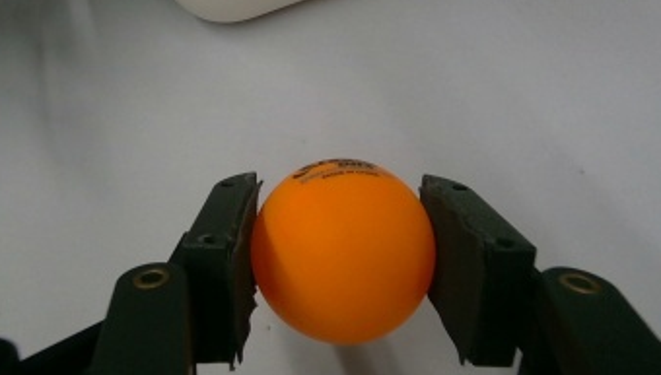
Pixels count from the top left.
depth excess of the point at (86, 142) over the point at (485, 276):
4.2 inches
true distance the point at (160, 216) to the point at (588, 47):
7.6 inches
closer to viewer the point at (588, 47) vs the point at (160, 216):
the point at (160, 216)
which farther the point at (646, 226) vs the point at (195, 57):
the point at (195, 57)
estimated depth of the point at (376, 102):
7.1 inches
Euclidean the point at (485, 276)–the point at (195, 57):
6.8 inches
direct distance the point at (86, 142)–the point at (376, 102):
5.0 inches
